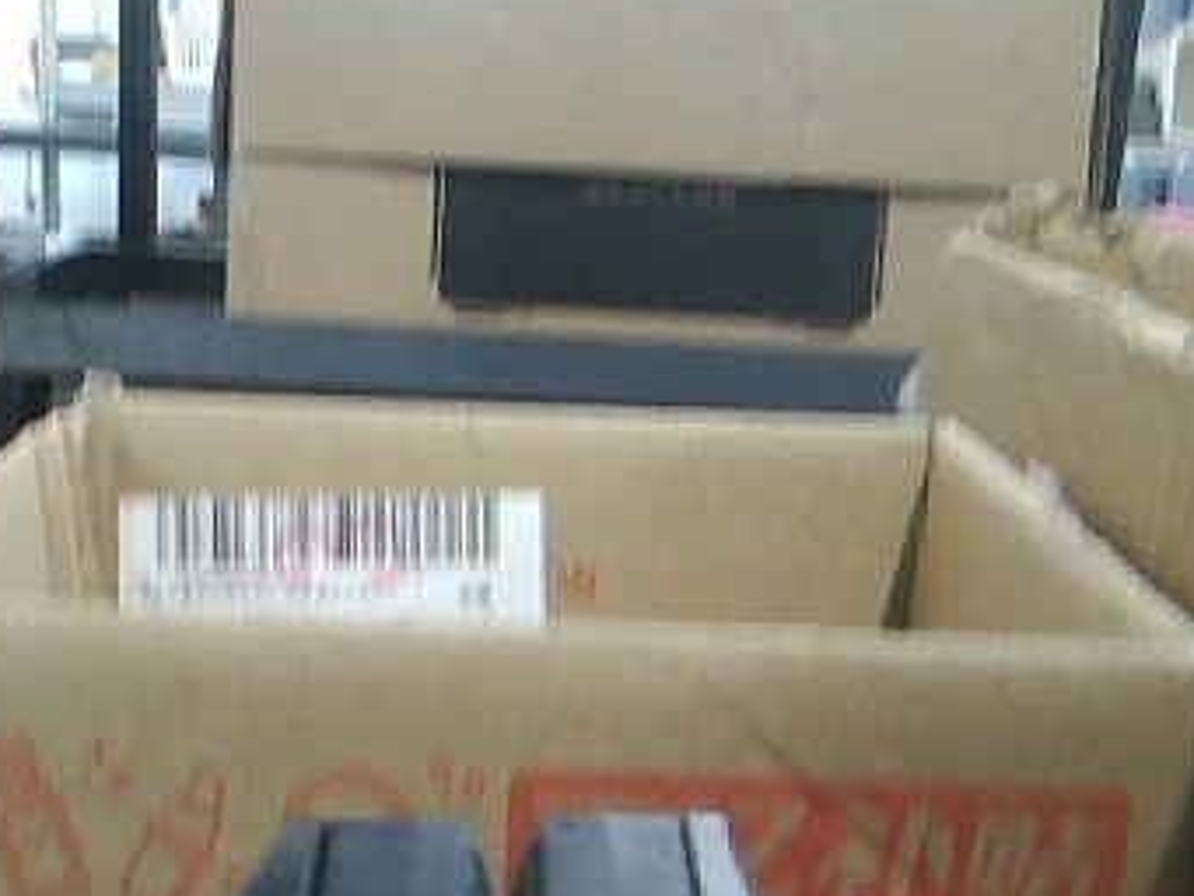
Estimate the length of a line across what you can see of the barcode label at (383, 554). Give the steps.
Actual size ≈ 9.6 cm
Edges: (124, 554), (544, 554)
Apparent size = 544 − 124 = 420 px
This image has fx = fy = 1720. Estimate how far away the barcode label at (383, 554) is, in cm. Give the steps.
Distance from the camera = focal length × actual size ÷ apparent size = 1720 × 9.6 ÷ 420 = 39.3 cm
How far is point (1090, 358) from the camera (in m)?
0.340
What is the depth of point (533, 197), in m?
0.890
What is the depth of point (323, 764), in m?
0.256
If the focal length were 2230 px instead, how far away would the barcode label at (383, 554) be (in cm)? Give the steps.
Distance from the camera = focal length × actual size ÷ apparent size = 2230 × 9.6 ÷ 420 = 51.0 cm
